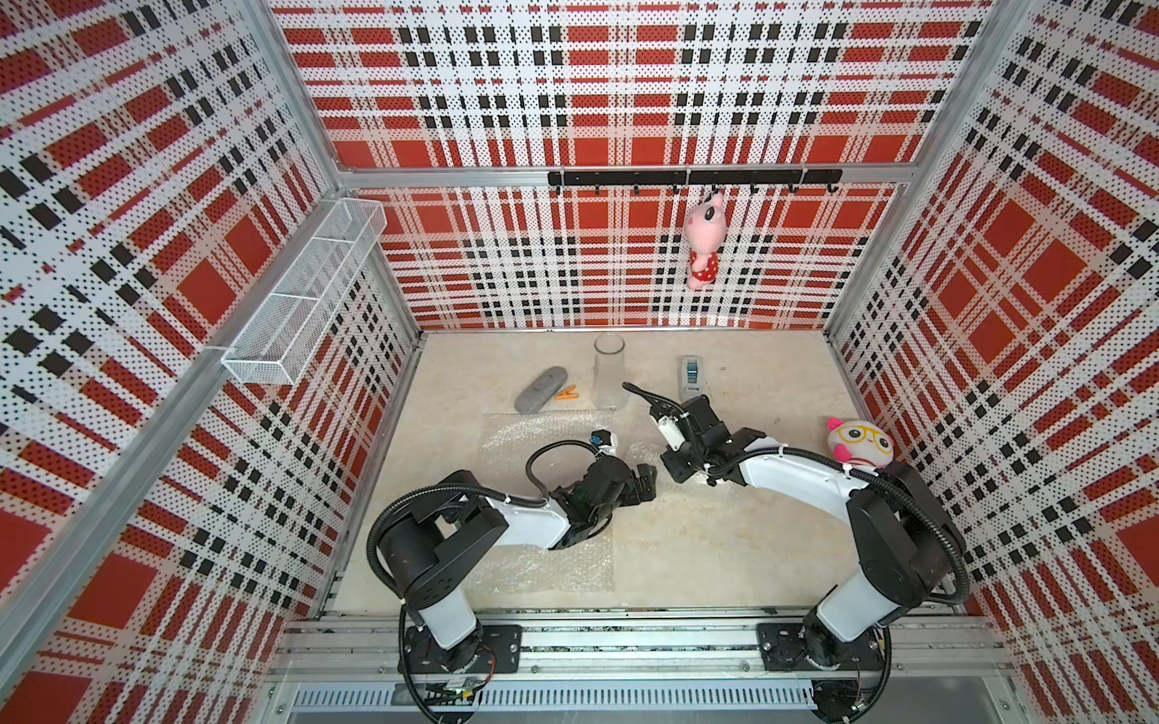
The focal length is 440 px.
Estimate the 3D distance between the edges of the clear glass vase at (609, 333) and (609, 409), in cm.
21.2
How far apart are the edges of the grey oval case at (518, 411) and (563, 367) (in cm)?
16.3
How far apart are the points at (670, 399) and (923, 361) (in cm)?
60.6
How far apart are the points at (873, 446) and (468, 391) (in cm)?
92.8
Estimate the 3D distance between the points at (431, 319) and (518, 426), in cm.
46.6
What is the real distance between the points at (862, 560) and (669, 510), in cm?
45.1
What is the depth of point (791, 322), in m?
1.26
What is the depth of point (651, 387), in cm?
112.0
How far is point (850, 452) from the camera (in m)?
0.91
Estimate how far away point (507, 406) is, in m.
1.08
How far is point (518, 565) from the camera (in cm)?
83.7
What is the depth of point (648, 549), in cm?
86.2
